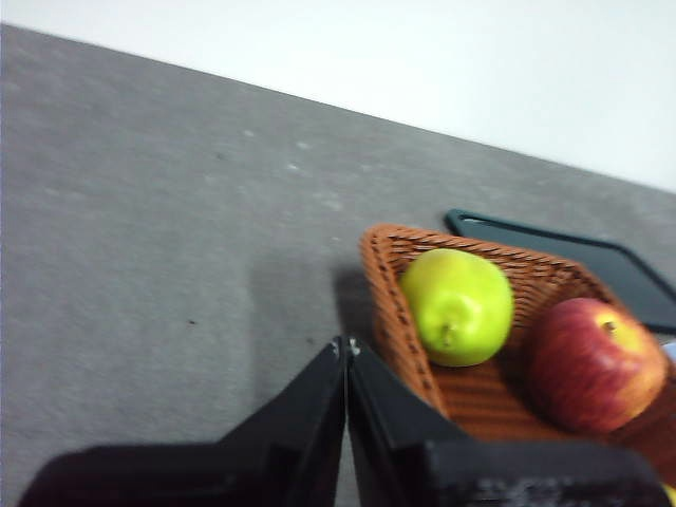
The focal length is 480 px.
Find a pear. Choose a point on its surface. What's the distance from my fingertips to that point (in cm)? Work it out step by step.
Where the fingertips would meet: at (345, 351), depth ≈ 13.3 cm
Pear: at (456, 306), depth ≈ 25.8 cm
Forward = object depth - fingertip depth = 25.8 - 13.3 = 12.5 cm
Right of the fingertips ≈ 6.0 cm
Down from the fingertips ≈ 0.2 cm
Total distance = sqrt(forward^2 + right^2 + down^2) = sqrt(12.5^2 + 6.0^2 + 0.2^2) = 13.9 cm
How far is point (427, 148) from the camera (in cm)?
71.7
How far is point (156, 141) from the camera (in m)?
0.465
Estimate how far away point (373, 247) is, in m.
0.300
